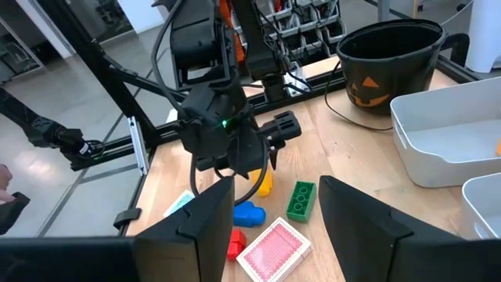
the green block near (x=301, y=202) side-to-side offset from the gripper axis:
Right 68 mm
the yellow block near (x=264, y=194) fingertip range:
349 mm
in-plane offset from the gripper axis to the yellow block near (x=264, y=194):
Right 12 mm / down 188 mm
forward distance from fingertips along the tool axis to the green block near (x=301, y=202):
245 mm
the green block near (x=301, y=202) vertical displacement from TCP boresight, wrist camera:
Down 173 mm
